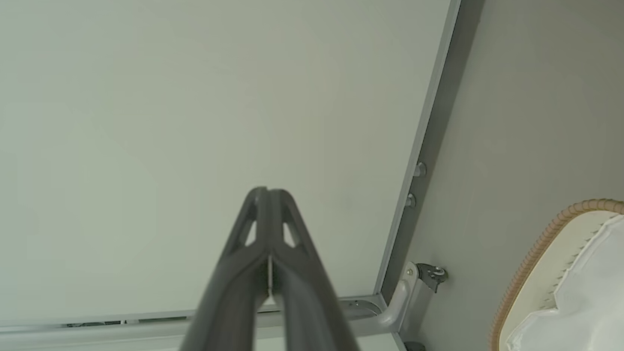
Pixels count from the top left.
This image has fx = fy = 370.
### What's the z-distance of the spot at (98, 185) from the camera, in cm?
Roughly 69.1 centimetres

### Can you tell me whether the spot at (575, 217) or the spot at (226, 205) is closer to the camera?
The spot at (575, 217)

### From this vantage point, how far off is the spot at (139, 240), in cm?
Roughly 78.2 centimetres

